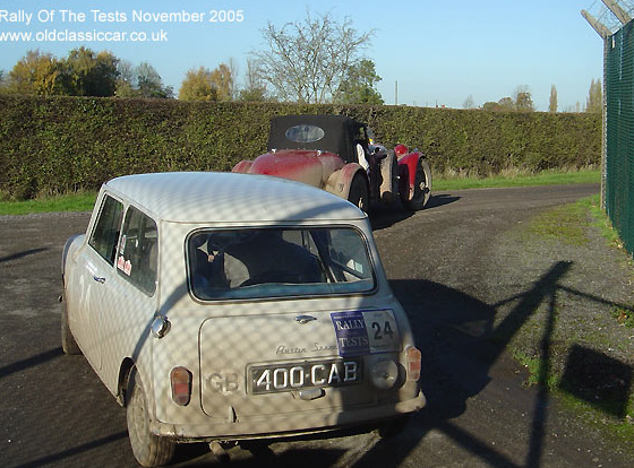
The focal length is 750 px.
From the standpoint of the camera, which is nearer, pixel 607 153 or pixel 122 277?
pixel 122 277

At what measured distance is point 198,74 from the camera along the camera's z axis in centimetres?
7122

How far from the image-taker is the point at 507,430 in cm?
500

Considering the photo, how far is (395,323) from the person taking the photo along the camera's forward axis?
14.6 ft

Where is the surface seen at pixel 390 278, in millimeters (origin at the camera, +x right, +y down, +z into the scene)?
(928, 568, 9498)

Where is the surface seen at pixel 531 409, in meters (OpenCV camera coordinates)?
(1.55, 1.27, 5.40)

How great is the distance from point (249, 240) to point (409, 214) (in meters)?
11.4

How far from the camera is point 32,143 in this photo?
691 inches

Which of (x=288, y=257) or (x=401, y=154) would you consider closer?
(x=288, y=257)

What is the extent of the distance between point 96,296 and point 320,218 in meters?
1.74

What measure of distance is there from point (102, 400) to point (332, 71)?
94.6 ft

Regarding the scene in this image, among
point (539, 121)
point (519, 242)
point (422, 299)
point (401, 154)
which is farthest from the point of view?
point (539, 121)

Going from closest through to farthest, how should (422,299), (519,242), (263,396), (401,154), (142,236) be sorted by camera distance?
(263,396) < (142,236) < (422,299) < (519,242) < (401,154)

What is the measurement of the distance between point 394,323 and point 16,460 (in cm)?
238

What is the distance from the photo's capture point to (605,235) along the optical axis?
38.3 feet

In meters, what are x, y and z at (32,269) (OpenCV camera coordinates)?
(-3.82, 0.48, 10.04)

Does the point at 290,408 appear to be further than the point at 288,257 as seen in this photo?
No

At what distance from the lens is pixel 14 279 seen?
941 cm

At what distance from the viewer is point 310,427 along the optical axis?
4116 millimetres

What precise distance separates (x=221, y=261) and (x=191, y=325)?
1.91 feet

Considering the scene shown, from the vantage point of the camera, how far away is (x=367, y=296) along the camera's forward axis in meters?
4.58

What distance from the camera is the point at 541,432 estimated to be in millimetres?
4977

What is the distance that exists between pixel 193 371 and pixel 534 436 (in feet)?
7.74
